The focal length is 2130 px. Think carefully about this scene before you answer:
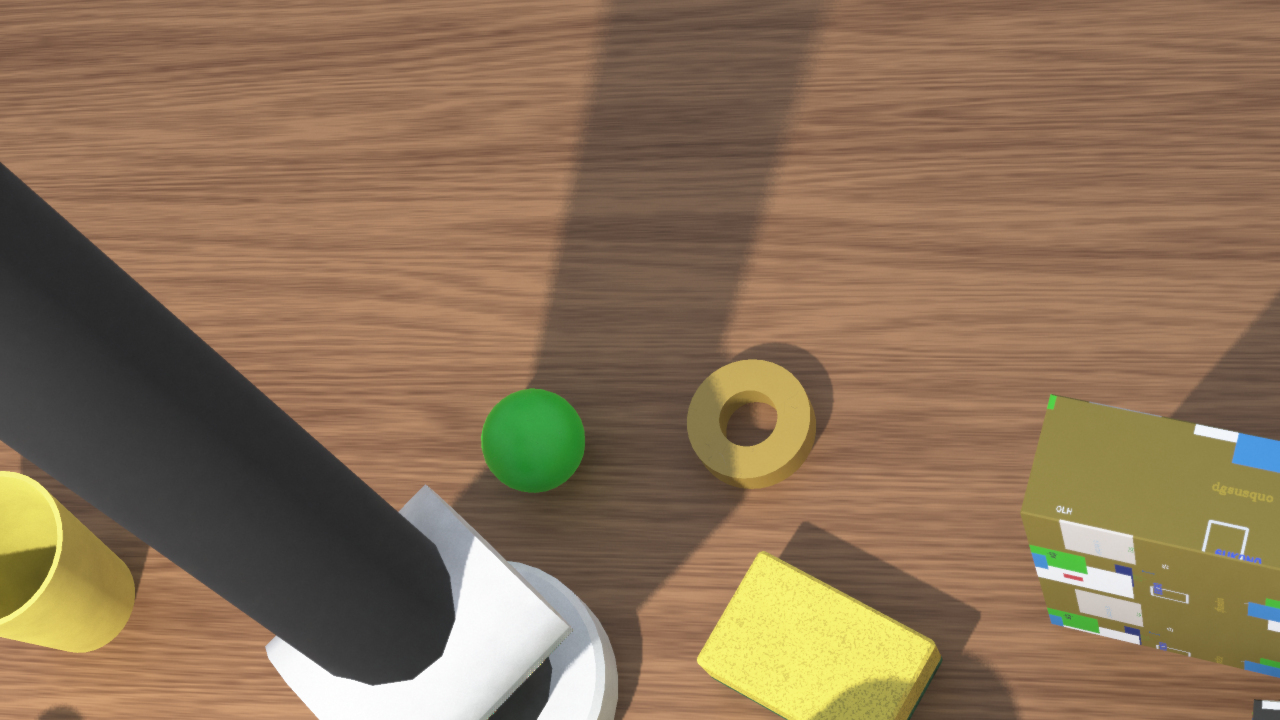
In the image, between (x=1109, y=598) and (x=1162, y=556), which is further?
(x=1109, y=598)

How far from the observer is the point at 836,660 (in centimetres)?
107.4

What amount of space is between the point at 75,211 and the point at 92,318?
605mm

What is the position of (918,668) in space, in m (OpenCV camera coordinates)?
(0.139, 0.154, 1.063)

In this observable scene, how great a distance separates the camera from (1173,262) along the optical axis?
1.14 meters

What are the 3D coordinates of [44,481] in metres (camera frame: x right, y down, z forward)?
(-0.353, 0.072, 1.265)

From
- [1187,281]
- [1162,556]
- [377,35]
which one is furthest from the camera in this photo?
[377,35]

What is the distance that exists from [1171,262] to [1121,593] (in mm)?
231

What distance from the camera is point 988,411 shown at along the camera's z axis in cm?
113.8

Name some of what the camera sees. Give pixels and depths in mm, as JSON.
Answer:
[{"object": "cup", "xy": [74, 583], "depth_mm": 1141}, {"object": "ball", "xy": [533, 440], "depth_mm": 1137}]

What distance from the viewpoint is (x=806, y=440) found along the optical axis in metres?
1.14

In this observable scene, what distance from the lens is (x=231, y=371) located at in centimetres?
84.1

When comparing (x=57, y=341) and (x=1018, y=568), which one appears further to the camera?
(x=1018, y=568)

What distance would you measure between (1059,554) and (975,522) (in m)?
0.16

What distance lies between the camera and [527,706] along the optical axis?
1083mm

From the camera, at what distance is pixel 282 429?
0.86 m

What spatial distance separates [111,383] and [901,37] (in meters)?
0.61

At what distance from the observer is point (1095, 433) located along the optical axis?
2.996ft
